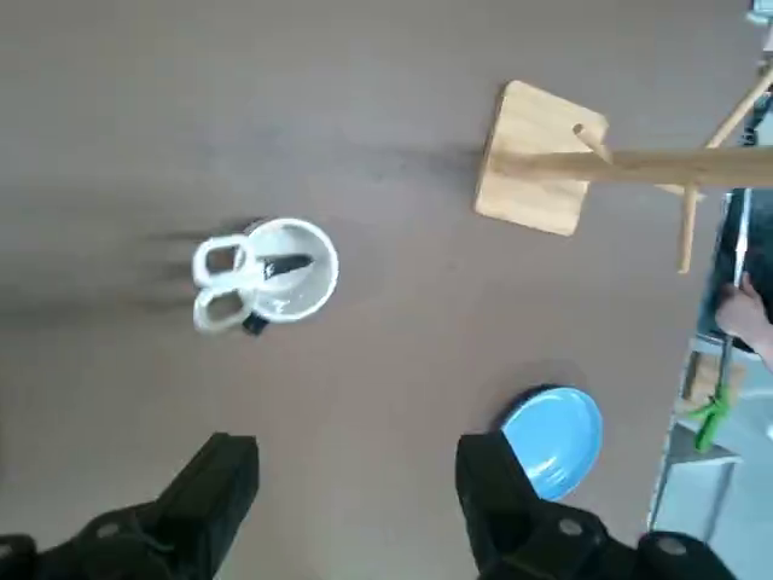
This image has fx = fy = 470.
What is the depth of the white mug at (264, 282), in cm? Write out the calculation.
Real size ≈ 9.3 cm
Edges: (257, 222), (270, 321)
Size in the image = √((270 − 257)² + (321 − 222)²) = 100 px
Depth = focal length × real size / size in the image = 470 × 9.3 / 100 = 43.7 cm
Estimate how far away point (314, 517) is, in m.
0.608
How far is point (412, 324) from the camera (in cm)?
58.9
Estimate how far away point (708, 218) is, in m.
0.725
